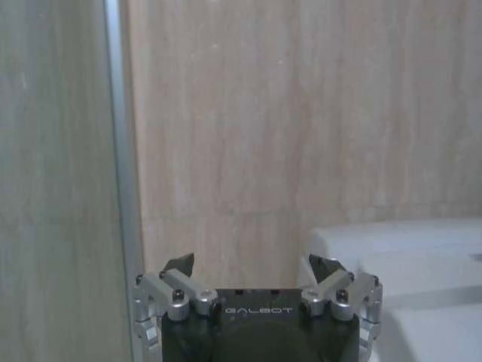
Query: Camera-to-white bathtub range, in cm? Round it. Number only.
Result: 36
